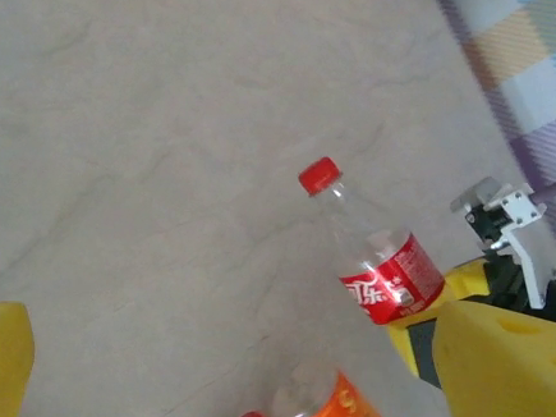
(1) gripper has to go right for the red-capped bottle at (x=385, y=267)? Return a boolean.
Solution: True
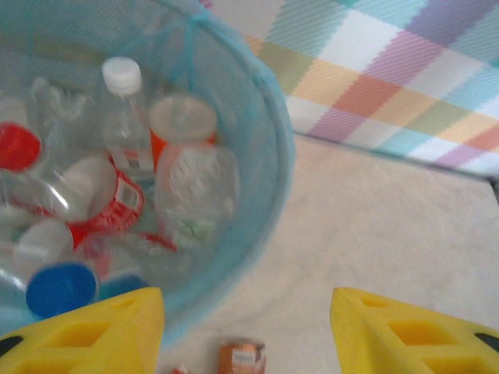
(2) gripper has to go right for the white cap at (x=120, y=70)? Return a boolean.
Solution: False
